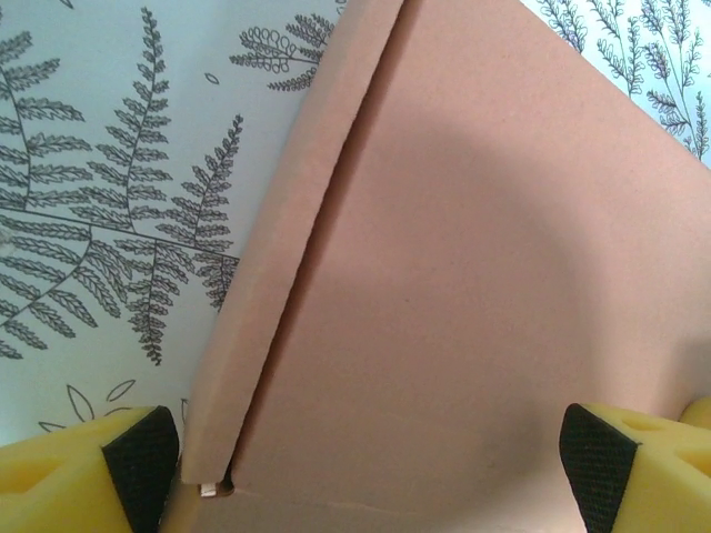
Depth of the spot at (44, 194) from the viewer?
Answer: Approx. 0.089 meters.
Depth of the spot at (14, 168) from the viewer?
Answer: Approx. 0.087 meters.
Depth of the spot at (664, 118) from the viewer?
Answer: Approx. 0.166 meters.
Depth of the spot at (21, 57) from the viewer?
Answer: Approx. 0.086 meters.
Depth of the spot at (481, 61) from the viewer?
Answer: Approx. 0.088 meters.
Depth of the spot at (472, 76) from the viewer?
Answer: Approx. 0.087 meters.
